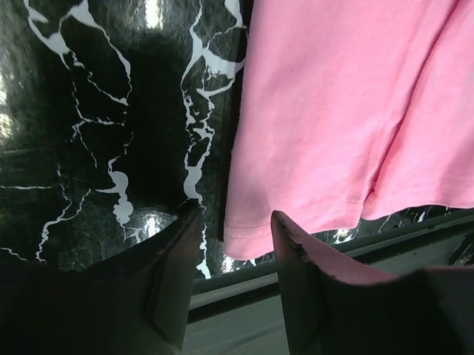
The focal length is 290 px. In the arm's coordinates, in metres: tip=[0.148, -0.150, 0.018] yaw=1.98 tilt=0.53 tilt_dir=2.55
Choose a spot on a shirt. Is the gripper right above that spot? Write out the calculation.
Shirt: at (333, 111)
Spot straight below the gripper: (230, 212)
Gap right in the image ≈ 0.058 m
Gap up in the image ≈ 0.047 m
Image right, in the arm's axes = (cos(yaw), sin(yaw)) = (cos(1.98), sin(1.98)) = (-0.398, 0.917)
Image up, in the arm's axes = (-sin(yaw), cos(yaw)) = (-0.917, -0.398)
Move = gap right × image right + gap up × image up = 0.058 × (-0.398, 0.917) + 0.047 × (-0.917, -0.398) = (-0.066, 0.034) m
New position = tip + move = (0.148, -0.150) + (-0.066, 0.034) = (0.082, -0.116) m
Distance to move = √((-0.066)² + 0.034²) = 0.074 m
Lined up (within 0.02 m)? 0.074 ≥ 0.02, so no
